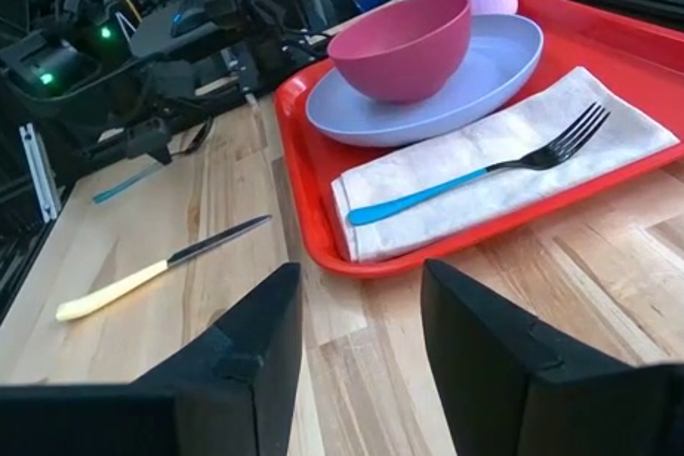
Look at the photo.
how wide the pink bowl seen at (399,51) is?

That'd be about 12.3 centimeters.

